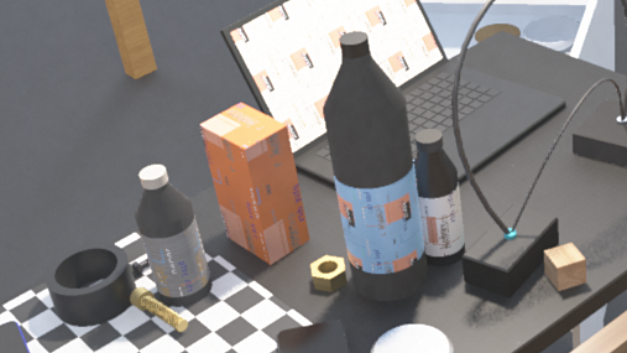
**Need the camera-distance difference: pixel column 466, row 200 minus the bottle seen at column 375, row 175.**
23 cm.

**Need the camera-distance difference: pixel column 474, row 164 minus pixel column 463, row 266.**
19 cm.

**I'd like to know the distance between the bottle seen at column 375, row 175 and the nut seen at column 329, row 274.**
17 cm.

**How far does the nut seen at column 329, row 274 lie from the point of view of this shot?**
128 cm.

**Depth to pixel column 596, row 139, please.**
140 cm.

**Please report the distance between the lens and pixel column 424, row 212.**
125 cm.

